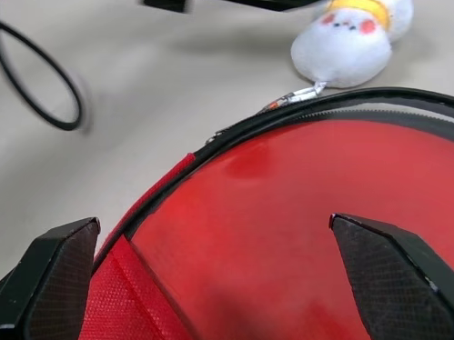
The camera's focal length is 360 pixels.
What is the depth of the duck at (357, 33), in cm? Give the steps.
True size: about 4.8 cm
Opposite edges: (325, 7), (389, 59)
Apparent size = sqrt((389 - 325)^2 + (59 - 7)^2) = 82 px
Depth = focal length * true size / apparent size = 360 * 4.8 / 82 = 21.1 cm
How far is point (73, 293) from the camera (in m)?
0.081
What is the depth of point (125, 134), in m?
0.246
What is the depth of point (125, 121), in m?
0.254
